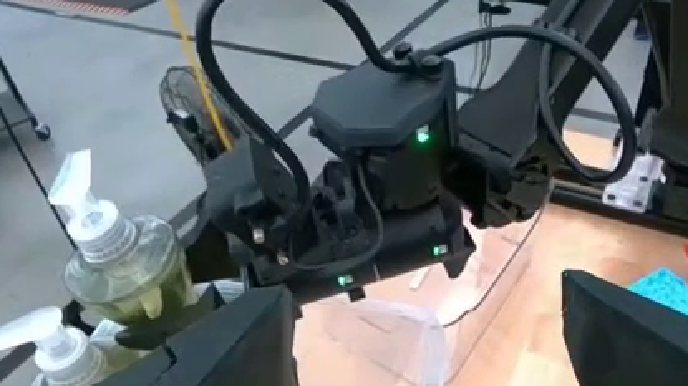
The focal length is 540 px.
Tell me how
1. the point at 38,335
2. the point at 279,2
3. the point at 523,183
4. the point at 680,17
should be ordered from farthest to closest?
1. the point at 279,2
2. the point at 680,17
3. the point at 523,183
4. the point at 38,335

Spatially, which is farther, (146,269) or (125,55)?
(125,55)

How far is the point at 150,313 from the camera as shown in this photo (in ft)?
0.989

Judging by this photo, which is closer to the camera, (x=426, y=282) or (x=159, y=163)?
(x=426, y=282)

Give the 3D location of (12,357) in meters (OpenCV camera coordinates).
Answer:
(-1.004, 0.498, 1.665)

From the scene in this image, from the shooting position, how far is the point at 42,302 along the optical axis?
1.841m

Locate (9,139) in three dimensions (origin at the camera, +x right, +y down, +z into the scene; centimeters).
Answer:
(-165.2, -26.2, 272.7)

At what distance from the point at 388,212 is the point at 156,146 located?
2394 mm

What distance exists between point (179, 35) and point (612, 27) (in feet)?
11.714

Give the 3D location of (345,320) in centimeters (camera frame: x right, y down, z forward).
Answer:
(0.2, 13.6, 57.0)

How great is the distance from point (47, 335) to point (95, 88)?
3.092 metres

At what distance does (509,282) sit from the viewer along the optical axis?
588 mm

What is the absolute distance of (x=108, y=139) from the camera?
102.93 inches

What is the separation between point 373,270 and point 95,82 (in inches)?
126.78

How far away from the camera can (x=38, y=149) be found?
2601mm

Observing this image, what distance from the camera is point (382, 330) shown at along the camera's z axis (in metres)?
0.552

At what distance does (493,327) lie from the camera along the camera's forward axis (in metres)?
0.544

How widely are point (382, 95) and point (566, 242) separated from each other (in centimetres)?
44.7

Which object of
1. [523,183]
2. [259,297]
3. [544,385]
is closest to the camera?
[259,297]

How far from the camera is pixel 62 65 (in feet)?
10.991

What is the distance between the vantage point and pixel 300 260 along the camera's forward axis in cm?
30.4

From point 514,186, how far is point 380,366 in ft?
0.902

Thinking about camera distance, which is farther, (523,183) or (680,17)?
(680,17)
